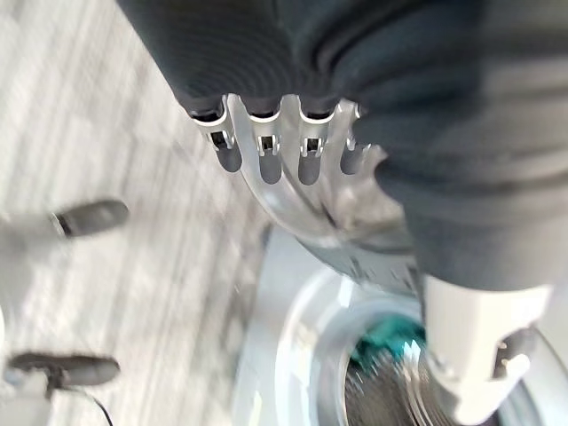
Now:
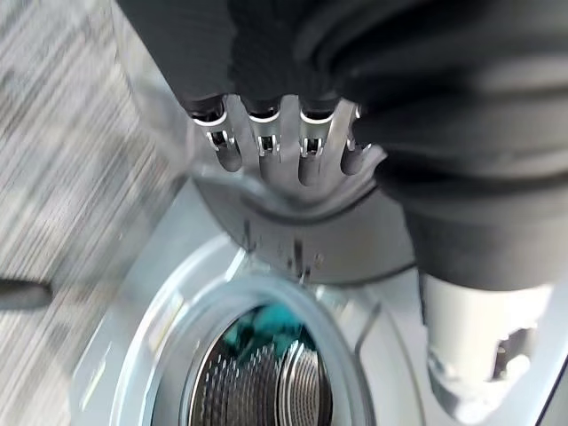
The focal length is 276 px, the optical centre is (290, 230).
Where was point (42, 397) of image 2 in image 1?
out of view
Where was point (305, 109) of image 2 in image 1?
on the gripper
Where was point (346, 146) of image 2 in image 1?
on the gripper
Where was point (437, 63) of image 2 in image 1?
on the gripper
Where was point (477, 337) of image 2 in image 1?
on the gripper
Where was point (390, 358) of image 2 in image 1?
hidden
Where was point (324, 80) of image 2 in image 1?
on the gripper
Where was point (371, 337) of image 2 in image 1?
hidden
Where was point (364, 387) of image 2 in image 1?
hidden
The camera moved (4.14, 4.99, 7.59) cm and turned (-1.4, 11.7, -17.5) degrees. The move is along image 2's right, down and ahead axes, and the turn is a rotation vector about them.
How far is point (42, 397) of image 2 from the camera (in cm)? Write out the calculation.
Same point in image 1: out of view, so can't triangulate
Depth ≈ 54.7 cm
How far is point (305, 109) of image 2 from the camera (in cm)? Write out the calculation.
Same point in image 1: it moves with the camera, so can't triangulate
Depth ≈ 12.3 cm
